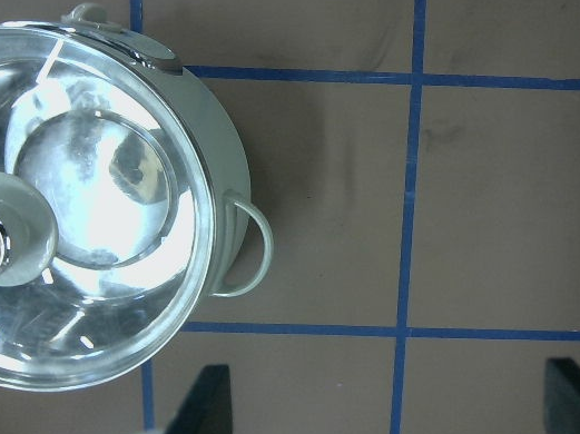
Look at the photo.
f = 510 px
**Question:** Which ways, and how much each, should the gripper shift so its fingertips land on the pot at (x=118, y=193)? Use cm. Number only. Positive means right and down and forward.
**Answer:** [-19.1, -2.6, +24.8]

